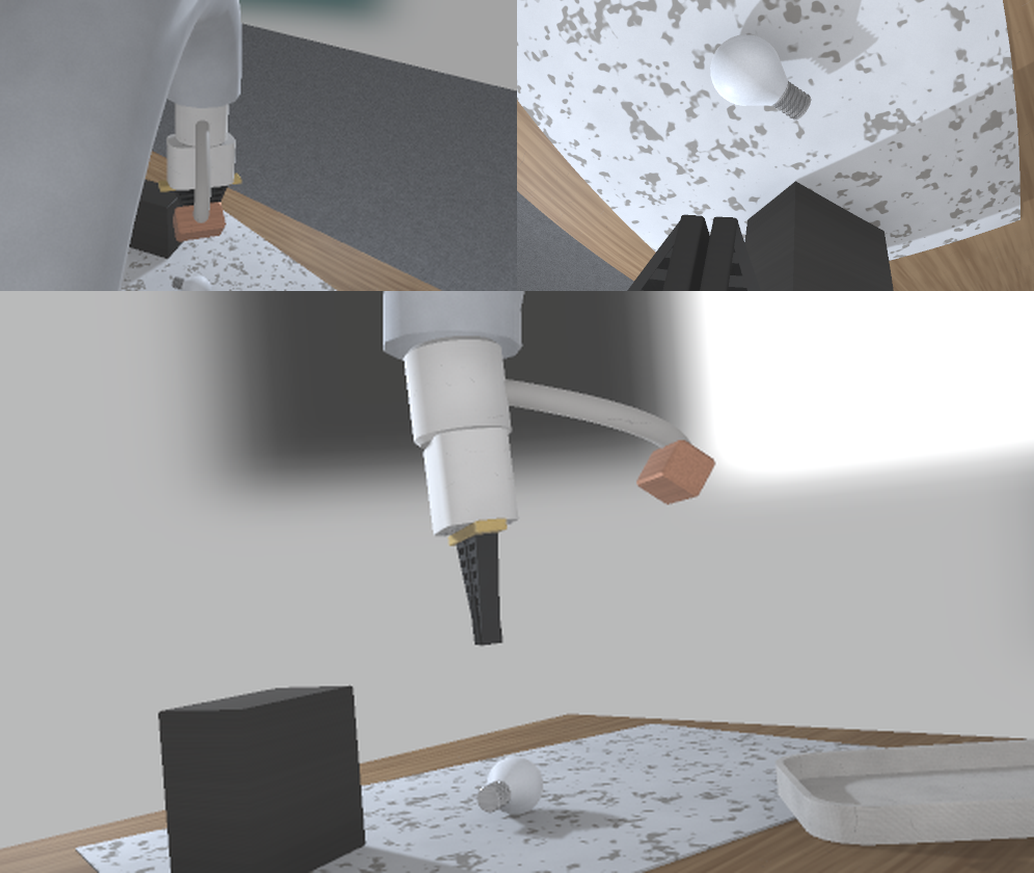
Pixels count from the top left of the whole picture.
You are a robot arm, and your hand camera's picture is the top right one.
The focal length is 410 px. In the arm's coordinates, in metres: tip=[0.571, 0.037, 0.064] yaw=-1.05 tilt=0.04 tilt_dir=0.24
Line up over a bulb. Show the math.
Bulb: at (754, 75)
Where the gripper would land: (738, 102)
Error right in the image: about 0.007 m
Error up in the image: about 0.013 m
Image right, in the arm's axes = (cos(yaw), sin(yaw)) = (cos(-1.05), sin(-1.05)) = (0.498, -0.867)
Image up, in the arm's axes = (-sin(yaw), cos(yaw)) = (0.867, 0.498)
Move = error right * image right + error up * image up = 0.007 * (0.498, -0.867) + 0.013 * (0.867, 0.498) = (0.015, 0.000) m
Goal = tip + move = (0.571, 0.037) + (0.015, 0.000) = (0.586, 0.037) m
Distance to move = sqrt(0.015^2 + 0.000^2) = 0.015 m
Lined up to begin with (within 0.02 m)? 0.015 < 0.02, so yes
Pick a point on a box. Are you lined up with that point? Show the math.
Box: at (823, 273)
Where the gripper would land: (738, 102)
Error right in the image: about 0.038 m
Error up in the image: about -0.089 m
Image right, in the arm's axes = (cos(yaw), sin(yaw)) = (cos(-1.05), sin(-1.05)) = (0.498, -0.867)
Image up, in the arm's axes = (-sin(yaw), cos(yaw)) = (0.867, 0.498)
Move = error right * image right + error up * image up = 0.038 * (0.498, -0.867) + (-0.089) * (0.867, 0.498) = (-0.058, -0.077) m
Goal = tip + move = (0.571, 0.037) + (-0.058, -0.077) = (0.513, -0.040) m
Distance to move = sqrt((-0.058)^2 + (-0.077)^2) = 0.096 m
Lined up (within 0.02 m)? 0.096 >= 0.02, so no
